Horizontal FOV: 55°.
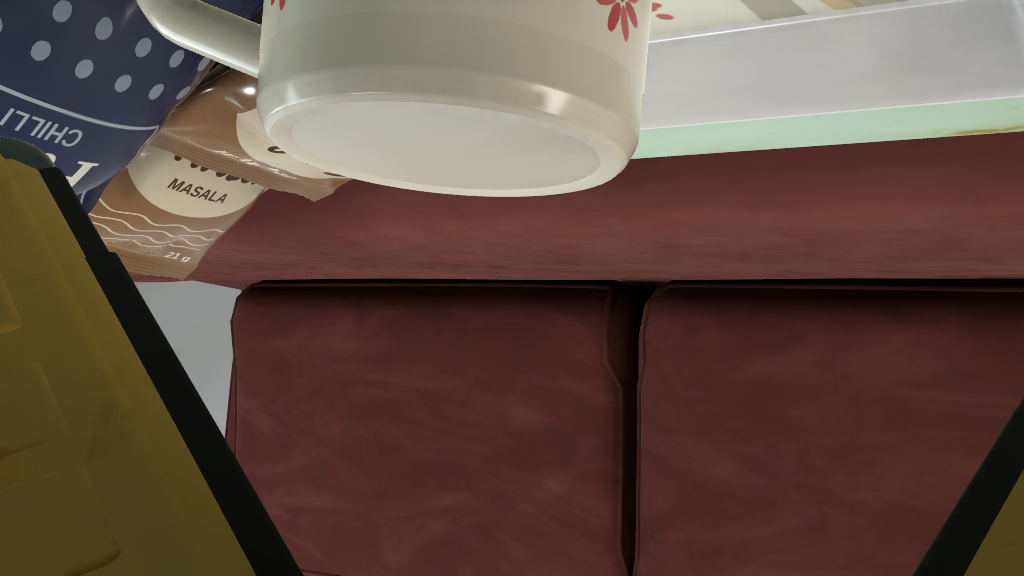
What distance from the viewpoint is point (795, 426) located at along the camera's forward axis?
98.6 cm

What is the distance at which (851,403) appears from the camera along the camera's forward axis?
0.958 meters

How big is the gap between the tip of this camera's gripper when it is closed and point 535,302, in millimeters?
1026

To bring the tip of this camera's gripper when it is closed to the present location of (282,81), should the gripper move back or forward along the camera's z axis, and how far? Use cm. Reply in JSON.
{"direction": "forward", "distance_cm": 4.8}

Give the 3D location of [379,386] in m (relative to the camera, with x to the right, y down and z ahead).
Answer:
(-0.168, 0.125, 1.245)

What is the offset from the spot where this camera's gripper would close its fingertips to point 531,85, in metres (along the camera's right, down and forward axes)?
(-0.003, -0.037, 0.039)

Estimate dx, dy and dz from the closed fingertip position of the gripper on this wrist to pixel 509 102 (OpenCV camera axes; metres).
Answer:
(-0.006, -0.034, 0.039)

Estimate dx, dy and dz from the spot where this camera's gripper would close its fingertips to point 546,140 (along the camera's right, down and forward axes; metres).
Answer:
(0.000, -0.031, 0.057)

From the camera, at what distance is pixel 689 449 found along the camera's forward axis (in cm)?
104.4

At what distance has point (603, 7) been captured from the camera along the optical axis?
166 mm

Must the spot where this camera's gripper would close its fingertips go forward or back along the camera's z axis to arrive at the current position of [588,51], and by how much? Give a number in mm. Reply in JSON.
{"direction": "forward", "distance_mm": 46}

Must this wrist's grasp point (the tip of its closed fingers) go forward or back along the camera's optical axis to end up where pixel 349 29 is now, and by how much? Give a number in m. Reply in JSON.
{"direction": "forward", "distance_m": 0.040}

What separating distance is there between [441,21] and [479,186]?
6.4cm

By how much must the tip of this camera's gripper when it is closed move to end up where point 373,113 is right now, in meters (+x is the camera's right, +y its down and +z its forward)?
(-0.030, -0.034, 0.049)

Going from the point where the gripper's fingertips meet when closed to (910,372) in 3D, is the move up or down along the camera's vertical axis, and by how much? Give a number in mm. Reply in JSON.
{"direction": "down", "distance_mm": 76}

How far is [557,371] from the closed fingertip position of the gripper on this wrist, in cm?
101.0

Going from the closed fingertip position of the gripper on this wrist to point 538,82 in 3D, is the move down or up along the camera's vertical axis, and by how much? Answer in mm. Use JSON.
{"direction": "up", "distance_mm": 38}

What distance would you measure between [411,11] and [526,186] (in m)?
0.064

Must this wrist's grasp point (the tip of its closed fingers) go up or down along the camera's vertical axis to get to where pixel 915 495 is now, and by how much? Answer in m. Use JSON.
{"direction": "down", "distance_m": 0.193}

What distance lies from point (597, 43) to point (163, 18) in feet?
0.308
